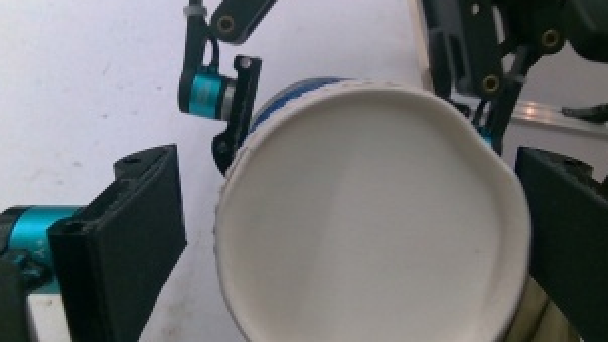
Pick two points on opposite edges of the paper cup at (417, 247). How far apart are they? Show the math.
Real span: about 6.5 cm
Edge pixels: (216, 222), (526, 261)
Apparent span = sqrt((526 - 216)^2 + (261 - 222)^2) = 312 px
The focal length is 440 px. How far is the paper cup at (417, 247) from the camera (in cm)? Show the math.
Depth = focal length * real span / apparent span = 440 * 6.5 / 312 = 9.2 cm
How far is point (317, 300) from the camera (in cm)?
9.1
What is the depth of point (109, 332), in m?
0.072
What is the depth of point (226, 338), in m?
0.209
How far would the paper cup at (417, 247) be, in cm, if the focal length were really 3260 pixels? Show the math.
Depth = focal length * real span / apparent span = 3260 * 6.5 / 312 = 67.9 cm
